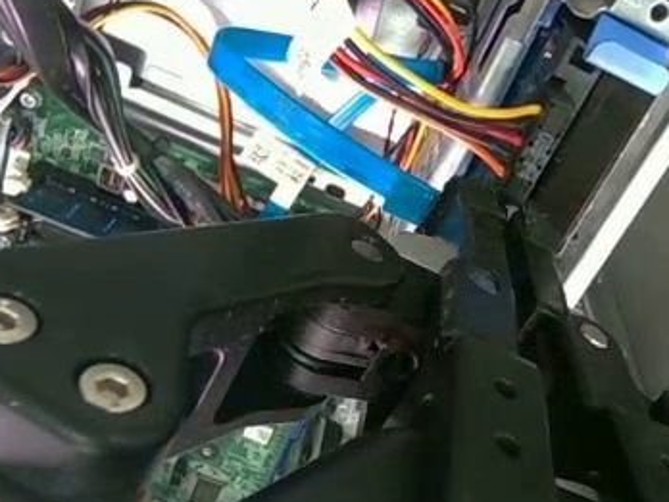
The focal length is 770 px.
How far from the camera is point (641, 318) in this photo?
26.3 cm

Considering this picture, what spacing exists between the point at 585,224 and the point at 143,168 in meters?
0.151

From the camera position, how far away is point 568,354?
11.5cm

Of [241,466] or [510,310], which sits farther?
[241,466]

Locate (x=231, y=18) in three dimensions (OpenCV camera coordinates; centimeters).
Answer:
(-4.0, -9.1, 31.1)

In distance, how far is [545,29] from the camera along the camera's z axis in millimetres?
154

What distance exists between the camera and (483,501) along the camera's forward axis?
0.070 metres

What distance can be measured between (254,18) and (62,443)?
0.266m

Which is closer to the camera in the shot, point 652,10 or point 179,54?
point 652,10

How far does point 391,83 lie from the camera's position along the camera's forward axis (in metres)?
0.163

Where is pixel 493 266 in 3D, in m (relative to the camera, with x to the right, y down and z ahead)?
(0.026, 0.003, 0.123)

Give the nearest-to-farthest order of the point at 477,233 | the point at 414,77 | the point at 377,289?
the point at 377,289
the point at 477,233
the point at 414,77

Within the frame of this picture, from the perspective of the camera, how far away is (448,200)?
0.501 feet

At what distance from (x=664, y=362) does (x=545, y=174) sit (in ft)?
0.338

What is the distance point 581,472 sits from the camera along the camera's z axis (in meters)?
0.099

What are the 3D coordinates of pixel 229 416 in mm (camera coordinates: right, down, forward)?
(-14, 23, 108)

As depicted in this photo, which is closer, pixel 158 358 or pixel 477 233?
pixel 158 358

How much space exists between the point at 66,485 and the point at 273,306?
0.113ft

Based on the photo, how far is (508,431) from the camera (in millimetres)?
81

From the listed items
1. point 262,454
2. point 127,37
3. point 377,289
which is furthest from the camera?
point 262,454

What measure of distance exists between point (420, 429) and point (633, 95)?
98mm

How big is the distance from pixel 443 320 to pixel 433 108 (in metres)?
0.068

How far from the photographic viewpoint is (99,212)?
0.326 m
